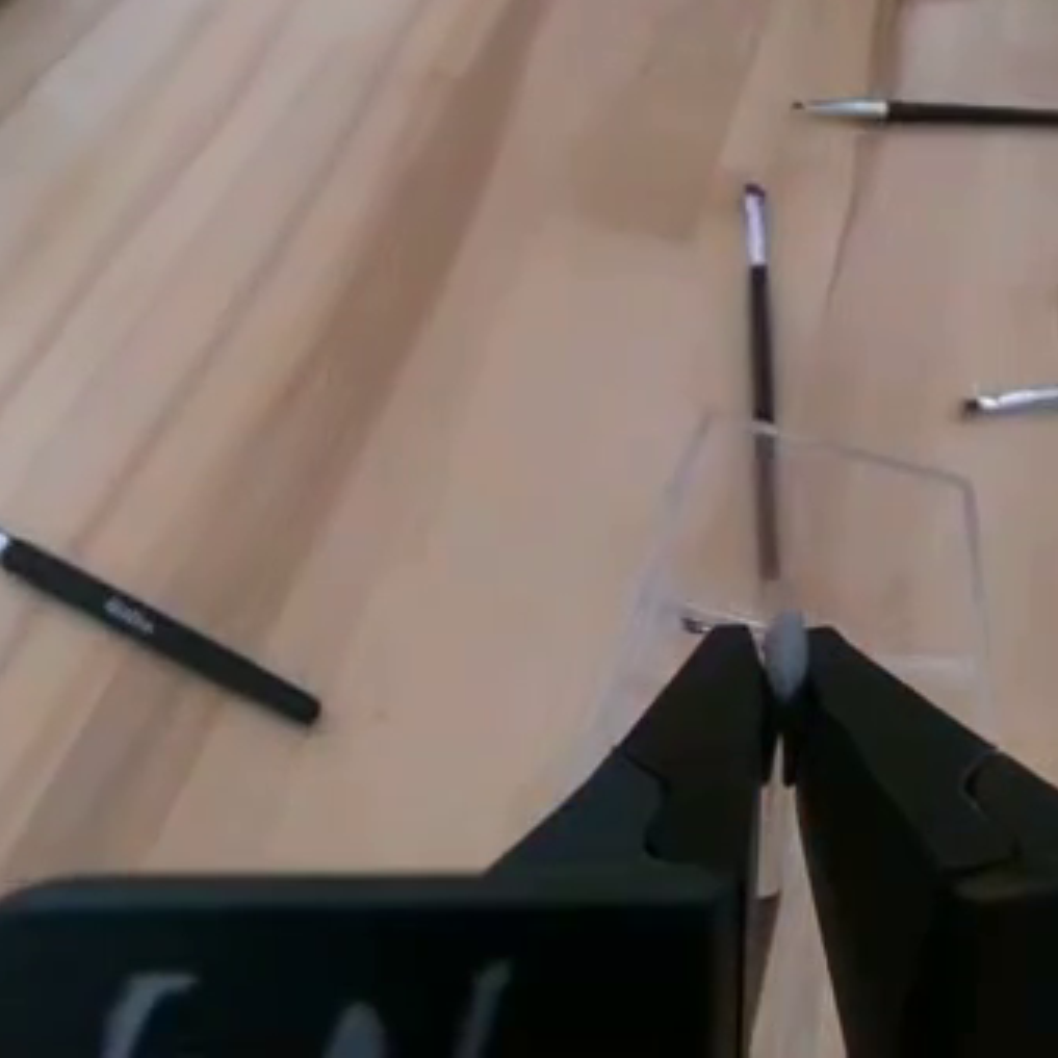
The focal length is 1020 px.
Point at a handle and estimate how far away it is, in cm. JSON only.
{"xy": [132, 619], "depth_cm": 23.0}
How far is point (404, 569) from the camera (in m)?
0.251
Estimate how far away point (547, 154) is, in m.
0.331
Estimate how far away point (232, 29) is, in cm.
33.6
